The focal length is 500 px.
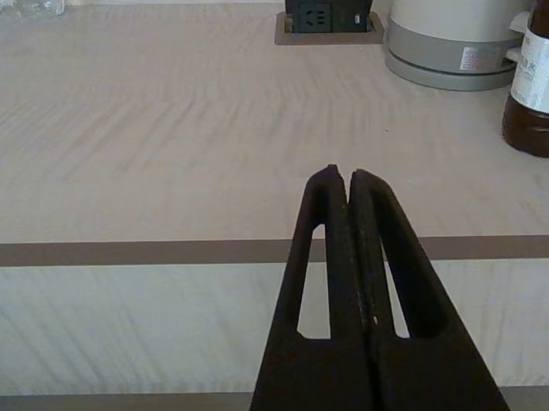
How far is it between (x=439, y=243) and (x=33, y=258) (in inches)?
9.90

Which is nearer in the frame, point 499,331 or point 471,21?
point 499,331

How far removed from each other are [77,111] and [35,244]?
7.26 inches

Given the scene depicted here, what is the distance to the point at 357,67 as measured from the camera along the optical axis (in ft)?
1.70

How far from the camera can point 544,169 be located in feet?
1.16

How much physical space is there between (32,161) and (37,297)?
4.71 inches

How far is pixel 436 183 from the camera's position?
0.35 m

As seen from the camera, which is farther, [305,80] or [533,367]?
[305,80]

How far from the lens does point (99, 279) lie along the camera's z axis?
1.063ft

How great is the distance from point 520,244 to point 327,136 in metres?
0.17

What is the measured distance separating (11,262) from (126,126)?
0.16m

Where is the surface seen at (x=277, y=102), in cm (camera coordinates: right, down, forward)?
(0.4, -9.6, 46.5)

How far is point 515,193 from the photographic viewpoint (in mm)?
332

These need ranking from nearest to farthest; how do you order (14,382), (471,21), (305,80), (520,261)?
(520,261)
(14,382)
(471,21)
(305,80)

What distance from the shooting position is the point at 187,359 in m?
0.37

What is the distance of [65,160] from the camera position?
15.81 inches

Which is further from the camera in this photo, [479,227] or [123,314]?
[123,314]

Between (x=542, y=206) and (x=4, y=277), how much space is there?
350 millimetres

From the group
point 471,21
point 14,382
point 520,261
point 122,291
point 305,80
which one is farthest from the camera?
point 305,80

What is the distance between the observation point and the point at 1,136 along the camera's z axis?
436mm

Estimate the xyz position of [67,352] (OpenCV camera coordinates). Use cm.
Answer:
(-14.7, 10.5, 36.8)

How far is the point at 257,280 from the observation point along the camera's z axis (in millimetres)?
321

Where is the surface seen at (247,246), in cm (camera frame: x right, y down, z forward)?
(-1.6, 2.5, 31.2)
